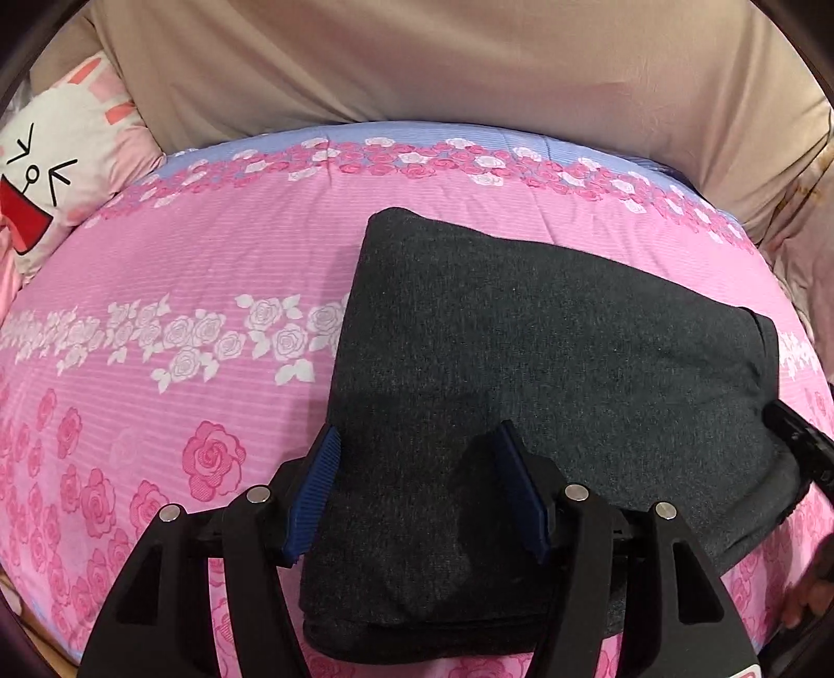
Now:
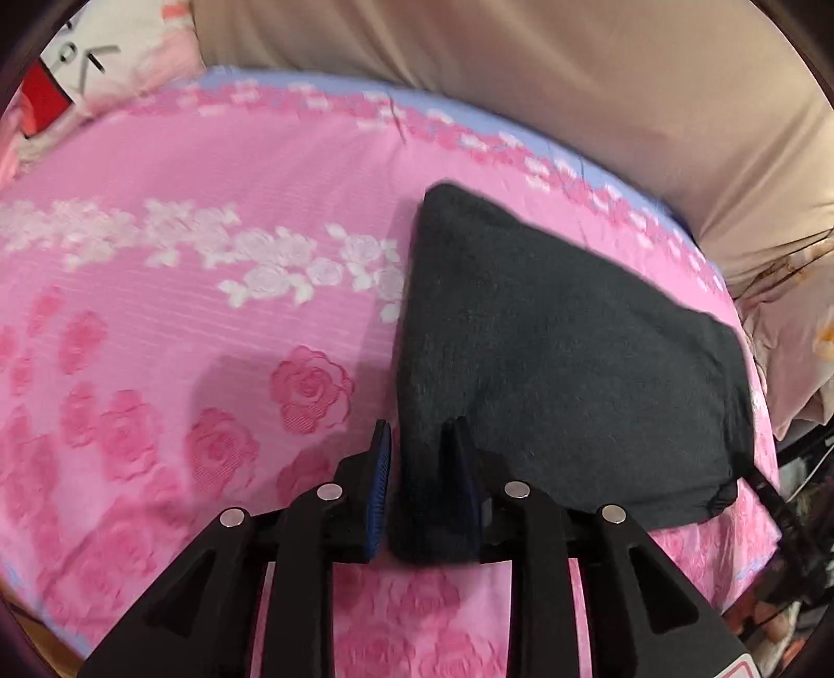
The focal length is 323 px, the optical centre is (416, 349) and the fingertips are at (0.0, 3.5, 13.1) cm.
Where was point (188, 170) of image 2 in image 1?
[140, 269]
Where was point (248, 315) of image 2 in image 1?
[170, 398]
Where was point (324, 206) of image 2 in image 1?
[238, 277]
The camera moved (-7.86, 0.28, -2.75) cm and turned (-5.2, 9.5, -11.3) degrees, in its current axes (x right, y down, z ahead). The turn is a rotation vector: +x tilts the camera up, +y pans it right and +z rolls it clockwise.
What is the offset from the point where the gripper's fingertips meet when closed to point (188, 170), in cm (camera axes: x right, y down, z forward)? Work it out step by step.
Match in image 1: (140, 269)
Lens distortion: too large to triangulate
Depth ≈ 18.0 cm
Right of the camera ≈ -18.2 cm
Down from the camera ≈ -14.3 cm
From the fingertips = (right, down, depth) - fingertips = (-18.2, -14.3, 18.0) - (0.0, 3.5, 13.1) = (-18.2, -17.8, 4.9) cm
Between the fingers? no
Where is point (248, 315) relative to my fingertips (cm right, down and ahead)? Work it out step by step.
Match in image 1: (170, 398)
Lens distortion: too large to triangulate
Depth ≈ 14.4 cm
Right of the camera ≈ -8.3 cm
Down from the camera ≈ -1.7 cm
From the fingertips = (right, down, depth) - fingertips = (-8.3, -1.7, 14.4) - (0.0, 3.5, 13.1) = (-8.3, -5.2, 1.3) cm
Between the fingers? no
